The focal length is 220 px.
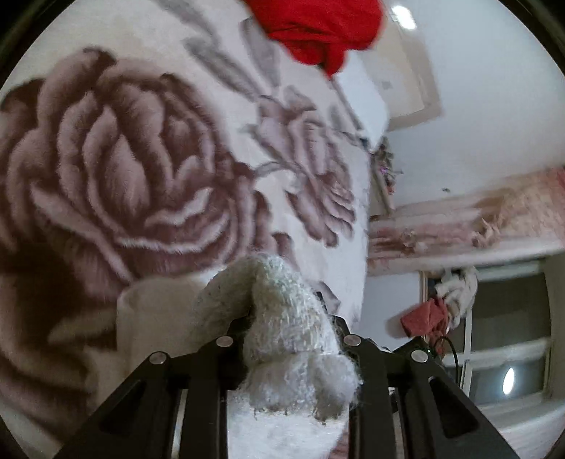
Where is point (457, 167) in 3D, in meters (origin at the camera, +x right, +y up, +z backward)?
(1.373, 0.509, -1.315)

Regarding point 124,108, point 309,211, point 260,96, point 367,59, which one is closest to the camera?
point 124,108

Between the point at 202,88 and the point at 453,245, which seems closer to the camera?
the point at 202,88

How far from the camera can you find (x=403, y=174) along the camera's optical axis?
150.1 cm

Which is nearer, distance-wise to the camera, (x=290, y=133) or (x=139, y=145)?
(x=139, y=145)

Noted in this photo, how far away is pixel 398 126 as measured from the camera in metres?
1.177

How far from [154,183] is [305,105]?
0.466 m

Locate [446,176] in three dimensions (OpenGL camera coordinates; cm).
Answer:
(132.3, 44.8, -141.8)

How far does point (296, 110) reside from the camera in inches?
18.69

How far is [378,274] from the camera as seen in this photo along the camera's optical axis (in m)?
1.447

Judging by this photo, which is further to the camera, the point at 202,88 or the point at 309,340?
the point at 202,88

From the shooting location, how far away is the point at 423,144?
1.256 metres

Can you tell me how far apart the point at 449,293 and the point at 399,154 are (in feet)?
3.598

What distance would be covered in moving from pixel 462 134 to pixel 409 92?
0.544 meters

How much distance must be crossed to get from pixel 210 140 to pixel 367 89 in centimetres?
103.1

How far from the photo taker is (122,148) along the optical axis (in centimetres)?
16.3

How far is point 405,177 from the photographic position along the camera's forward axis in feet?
5.053

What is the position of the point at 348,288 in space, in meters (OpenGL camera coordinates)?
(0.179, -0.159, -0.575)

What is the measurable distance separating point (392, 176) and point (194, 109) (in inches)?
60.30

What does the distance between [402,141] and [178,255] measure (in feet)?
5.125

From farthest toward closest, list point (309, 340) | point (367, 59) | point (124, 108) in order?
point (367, 59)
point (124, 108)
point (309, 340)

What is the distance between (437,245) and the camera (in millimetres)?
1135

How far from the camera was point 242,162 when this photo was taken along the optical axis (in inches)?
12.32
